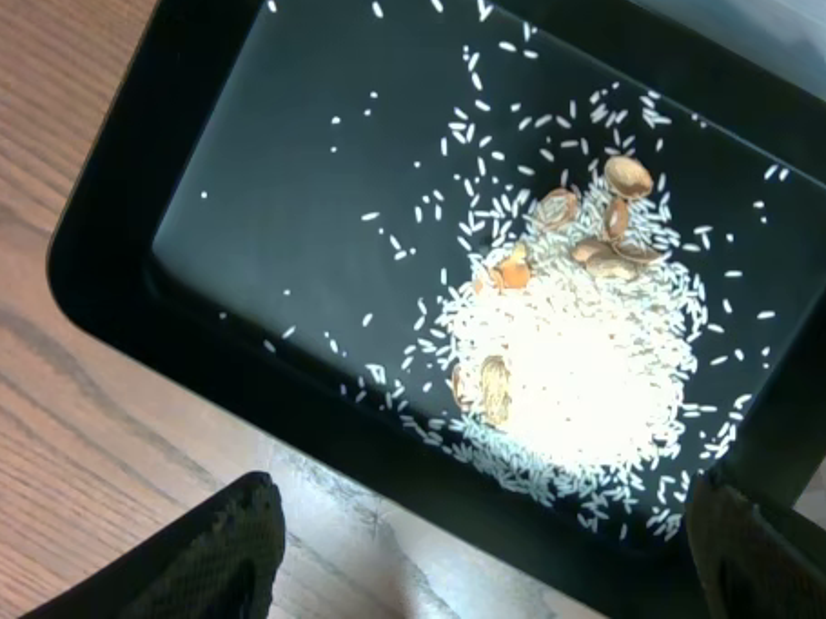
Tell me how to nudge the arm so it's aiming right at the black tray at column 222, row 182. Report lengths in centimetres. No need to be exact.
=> 11 cm left / 1 cm up.
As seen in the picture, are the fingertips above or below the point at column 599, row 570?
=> Above.
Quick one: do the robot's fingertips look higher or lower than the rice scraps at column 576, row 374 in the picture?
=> Lower.
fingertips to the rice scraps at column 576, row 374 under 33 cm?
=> Yes.
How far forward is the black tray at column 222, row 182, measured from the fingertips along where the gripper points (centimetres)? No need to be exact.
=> 17 cm.
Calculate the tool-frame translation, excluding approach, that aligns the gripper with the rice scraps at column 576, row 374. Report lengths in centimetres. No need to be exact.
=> 4 cm right / 6 cm down.
